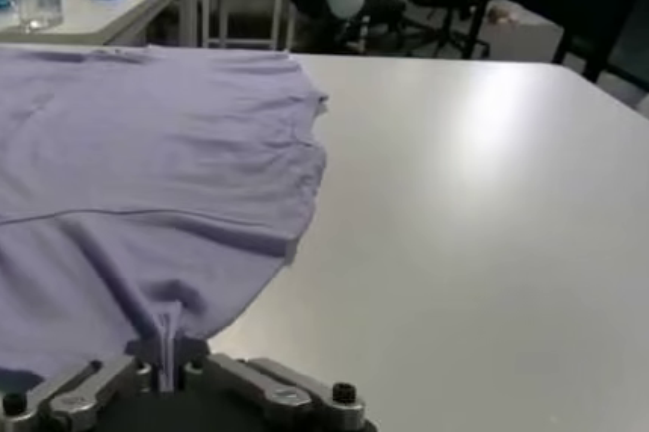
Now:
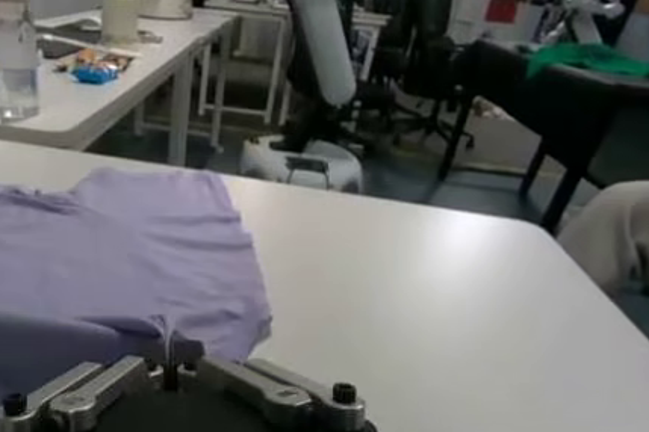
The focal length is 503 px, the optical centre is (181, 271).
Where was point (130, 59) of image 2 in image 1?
out of view
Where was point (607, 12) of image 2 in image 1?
out of view
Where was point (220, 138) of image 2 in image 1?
hidden
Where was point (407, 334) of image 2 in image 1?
[437, 145]
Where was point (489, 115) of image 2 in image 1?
[504, 22]
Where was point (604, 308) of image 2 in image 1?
[621, 118]
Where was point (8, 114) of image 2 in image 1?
[34, 24]
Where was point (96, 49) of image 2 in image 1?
out of view
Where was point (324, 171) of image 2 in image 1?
hidden
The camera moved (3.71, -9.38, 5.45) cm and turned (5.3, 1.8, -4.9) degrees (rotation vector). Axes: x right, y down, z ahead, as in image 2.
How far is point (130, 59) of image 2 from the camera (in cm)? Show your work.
Same point in image 1: out of view, so can't triangulate
Depth ~ 118.8 cm
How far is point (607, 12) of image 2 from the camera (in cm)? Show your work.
Same point in image 1: out of view, so can't triangulate
Depth ~ 419.5 cm
